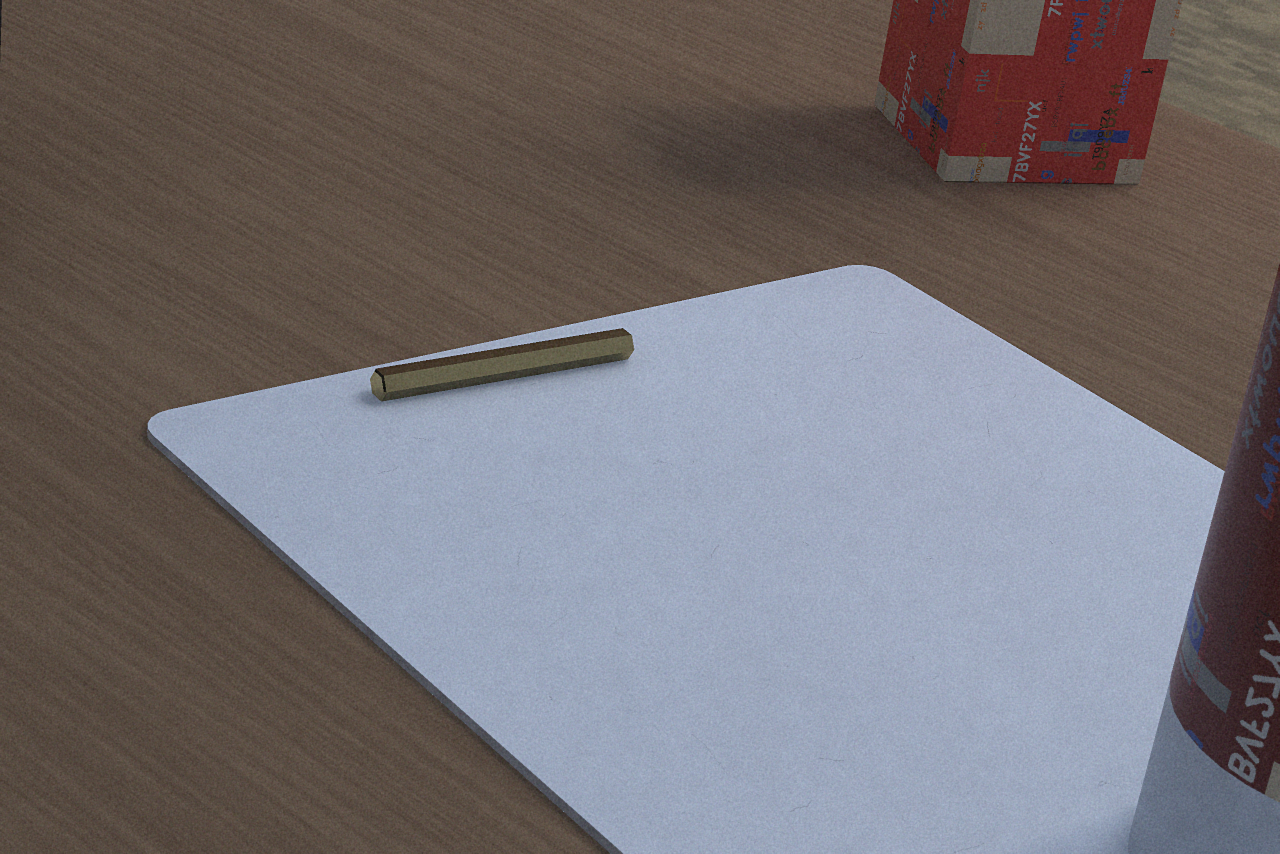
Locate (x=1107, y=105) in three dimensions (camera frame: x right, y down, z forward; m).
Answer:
(0.156, -0.107, 0.918)

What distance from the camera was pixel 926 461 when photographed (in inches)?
28.67

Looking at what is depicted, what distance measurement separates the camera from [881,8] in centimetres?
106.9

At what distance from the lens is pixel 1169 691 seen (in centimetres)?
56.3

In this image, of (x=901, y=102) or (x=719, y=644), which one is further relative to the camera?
(x=901, y=102)

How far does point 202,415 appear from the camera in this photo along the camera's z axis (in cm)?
69.7

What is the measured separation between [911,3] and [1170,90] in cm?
297.6

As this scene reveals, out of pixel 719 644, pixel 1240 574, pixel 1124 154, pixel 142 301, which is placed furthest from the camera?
pixel 1124 154

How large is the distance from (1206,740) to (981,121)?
0.398 m

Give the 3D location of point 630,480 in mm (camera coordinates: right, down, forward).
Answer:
(-2, 14, 697)

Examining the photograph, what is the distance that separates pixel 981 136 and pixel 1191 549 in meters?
0.243

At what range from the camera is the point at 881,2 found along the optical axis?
1076mm

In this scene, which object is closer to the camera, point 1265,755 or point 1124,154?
point 1265,755

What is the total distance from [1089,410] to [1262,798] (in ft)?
0.809

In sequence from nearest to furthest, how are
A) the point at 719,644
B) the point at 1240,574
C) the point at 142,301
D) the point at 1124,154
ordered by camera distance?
the point at 1240,574, the point at 719,644, the point at 142,301, the point at 1124,154

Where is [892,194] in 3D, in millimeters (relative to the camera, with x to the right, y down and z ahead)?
(83, -76, 899)

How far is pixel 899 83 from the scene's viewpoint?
0.948 meters

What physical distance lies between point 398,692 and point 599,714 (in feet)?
0.145

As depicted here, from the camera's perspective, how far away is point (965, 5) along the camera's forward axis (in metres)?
0.896

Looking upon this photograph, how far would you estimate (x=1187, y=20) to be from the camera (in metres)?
4.119

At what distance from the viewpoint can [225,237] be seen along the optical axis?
31.50 inches

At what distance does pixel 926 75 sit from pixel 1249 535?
0.424 meters

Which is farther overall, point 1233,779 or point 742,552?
point 742,552
